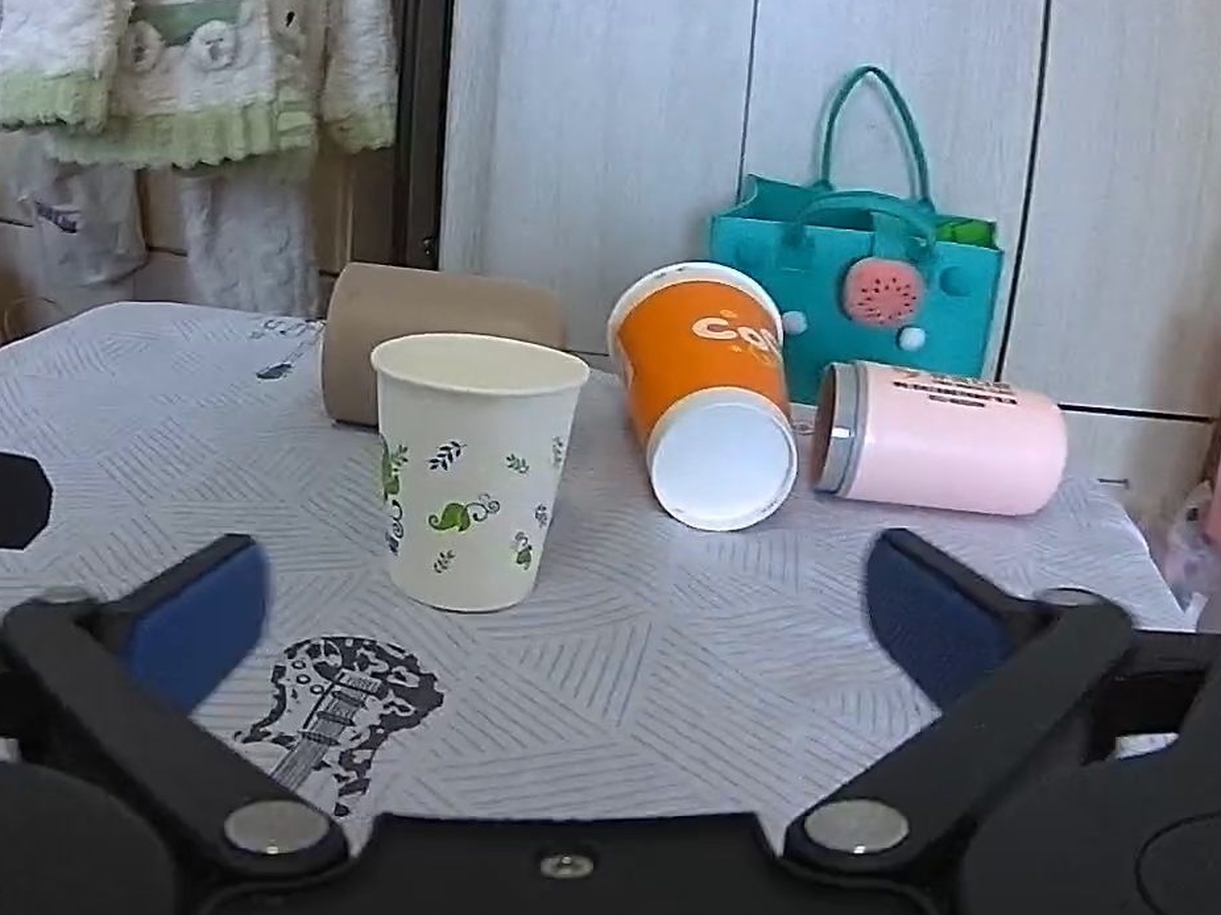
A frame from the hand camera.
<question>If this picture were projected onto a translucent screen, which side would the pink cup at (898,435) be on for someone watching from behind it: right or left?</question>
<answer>left</answer>
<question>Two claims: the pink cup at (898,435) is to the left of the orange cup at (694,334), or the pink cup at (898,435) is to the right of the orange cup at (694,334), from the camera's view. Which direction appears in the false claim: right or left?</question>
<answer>left</answer>
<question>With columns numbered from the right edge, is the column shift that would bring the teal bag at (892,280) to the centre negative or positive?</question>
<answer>positive</answer>
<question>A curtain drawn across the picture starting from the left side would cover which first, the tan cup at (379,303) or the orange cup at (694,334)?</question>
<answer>the tan cup</answer>
